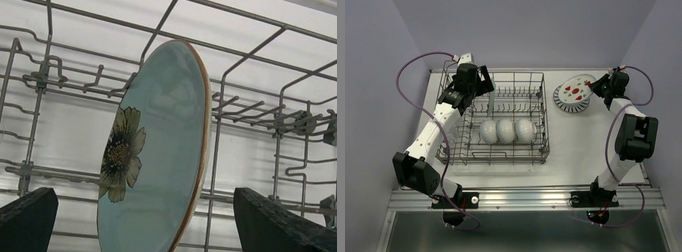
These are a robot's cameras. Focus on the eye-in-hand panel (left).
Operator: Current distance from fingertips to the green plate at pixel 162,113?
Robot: 13.2 cm from the fingertips.
